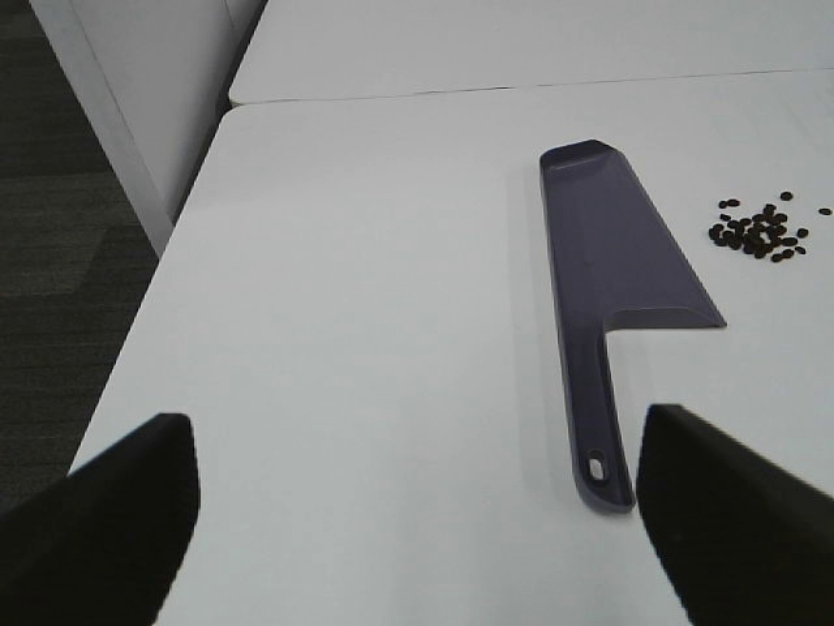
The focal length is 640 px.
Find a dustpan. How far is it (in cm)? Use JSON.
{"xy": [619, 288], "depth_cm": 46.9}
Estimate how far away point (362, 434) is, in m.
0.405
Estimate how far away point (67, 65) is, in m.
0.481
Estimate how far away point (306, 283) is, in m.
0.495
